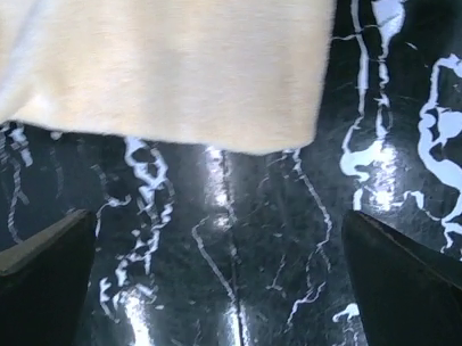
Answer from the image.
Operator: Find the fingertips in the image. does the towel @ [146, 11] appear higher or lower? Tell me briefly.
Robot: In the image, the towel @ [146, 11] appears higher than the fingertips.
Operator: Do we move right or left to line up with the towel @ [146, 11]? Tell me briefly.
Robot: Should be left.
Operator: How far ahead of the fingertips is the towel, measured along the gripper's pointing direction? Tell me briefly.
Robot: It's 120 mm.
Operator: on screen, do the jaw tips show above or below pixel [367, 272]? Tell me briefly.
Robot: In the image, the jaw tips are above pixel [367, 272].
